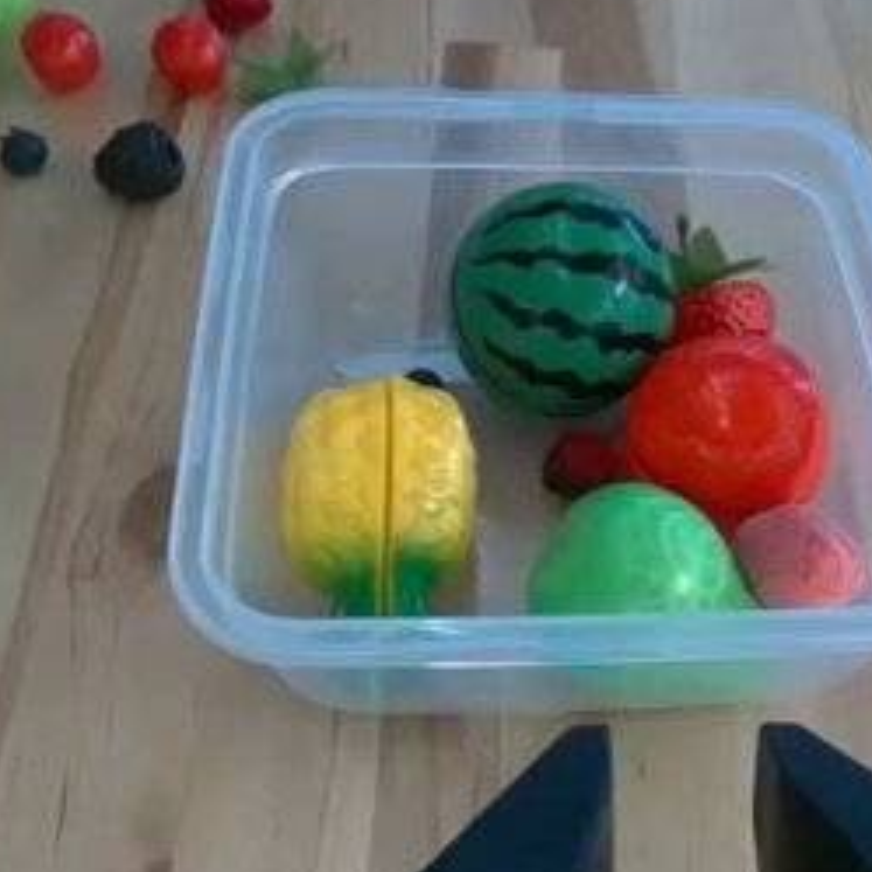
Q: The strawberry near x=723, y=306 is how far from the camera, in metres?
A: 0.322 m
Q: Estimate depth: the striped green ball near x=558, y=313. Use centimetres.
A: 29.9 cm
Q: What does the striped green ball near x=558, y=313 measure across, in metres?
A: 0.059 m
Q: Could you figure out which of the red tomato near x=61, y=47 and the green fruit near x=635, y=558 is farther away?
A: the red tomato
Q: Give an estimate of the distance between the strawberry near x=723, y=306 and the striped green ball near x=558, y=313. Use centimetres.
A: 5.2 cm
